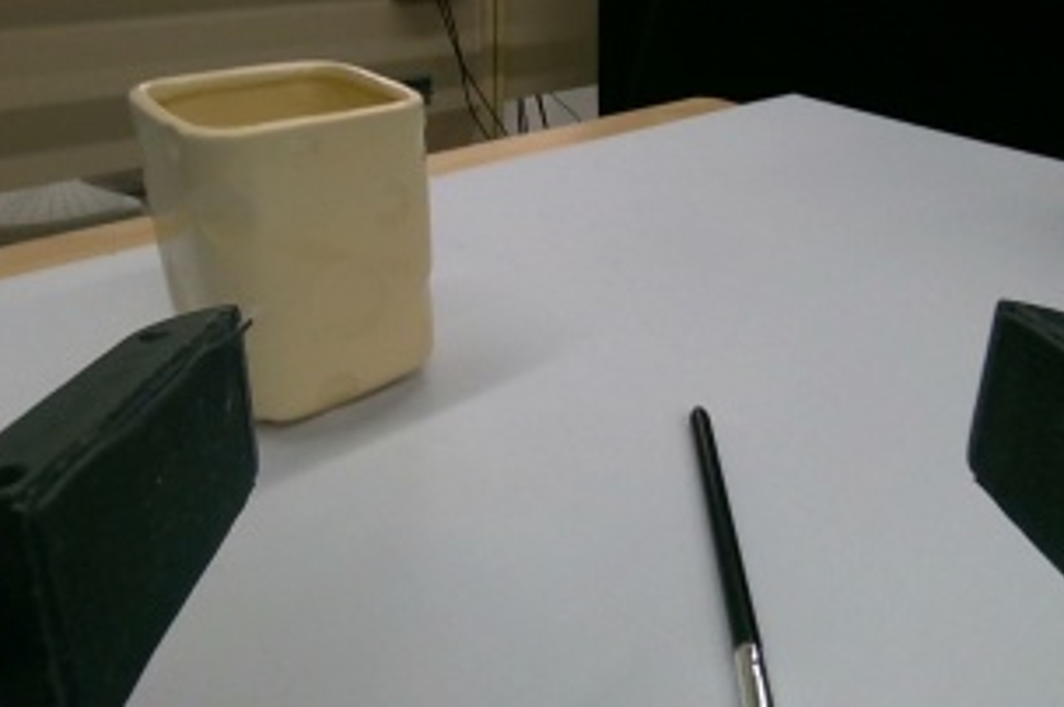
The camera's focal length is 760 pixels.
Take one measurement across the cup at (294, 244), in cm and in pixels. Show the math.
Actual size ≈ 13.3 cm
Opposite edges: (271, 64), (317, 411)
Apparent size = √((317 - 271)² + (411 - 64)²) = 350 px
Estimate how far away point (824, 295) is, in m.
0.369
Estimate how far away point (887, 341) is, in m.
0.333
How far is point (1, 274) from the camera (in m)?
0.404
